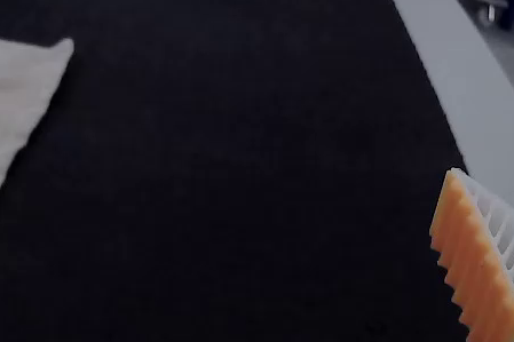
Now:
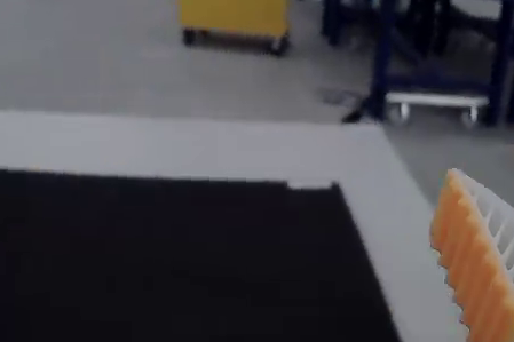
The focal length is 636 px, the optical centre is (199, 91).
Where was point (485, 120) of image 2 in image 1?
[501, 22]
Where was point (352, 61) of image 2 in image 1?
out of view
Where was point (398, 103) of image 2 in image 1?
out of view
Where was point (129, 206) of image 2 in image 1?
out of view
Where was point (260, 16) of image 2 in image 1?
out of view
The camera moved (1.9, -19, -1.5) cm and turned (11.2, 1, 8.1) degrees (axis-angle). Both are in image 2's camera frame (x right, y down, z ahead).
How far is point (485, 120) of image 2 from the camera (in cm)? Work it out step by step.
Same point in image 1: (501, 22)
Lens distortion: too large to triangulate
Depth by eye ≈ 334.2 cm
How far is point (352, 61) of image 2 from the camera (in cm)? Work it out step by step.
Same point in image 1: out of view, so can't triangulate
Depth by eye ≈ 455.4 cm
